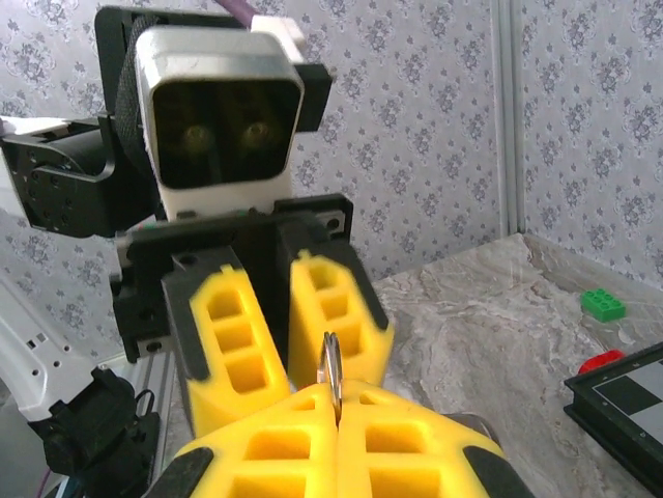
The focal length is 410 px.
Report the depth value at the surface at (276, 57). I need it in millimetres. 116 mm
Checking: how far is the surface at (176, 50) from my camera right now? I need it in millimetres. 105 mm
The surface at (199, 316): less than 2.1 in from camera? nope
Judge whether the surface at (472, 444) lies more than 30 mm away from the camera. yep
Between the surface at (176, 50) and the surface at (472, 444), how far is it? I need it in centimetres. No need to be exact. 11 cm
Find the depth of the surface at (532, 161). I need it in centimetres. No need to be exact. 79 cm
